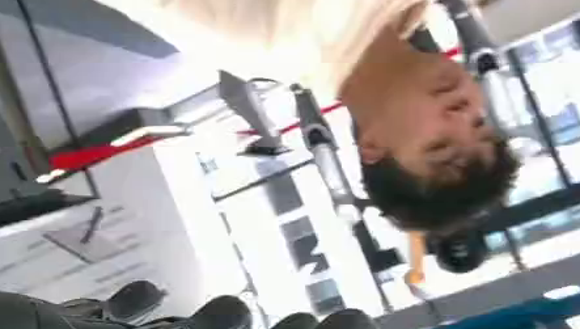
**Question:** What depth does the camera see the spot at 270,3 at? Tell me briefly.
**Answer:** Roughly 74.5 cm.

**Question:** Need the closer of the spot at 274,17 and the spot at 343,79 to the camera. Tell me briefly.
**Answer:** the spot at 274,17

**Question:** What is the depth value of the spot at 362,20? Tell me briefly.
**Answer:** Its depth is about 83.5 cm.

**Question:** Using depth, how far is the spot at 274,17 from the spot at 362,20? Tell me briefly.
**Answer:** It's about 14.9 cm.

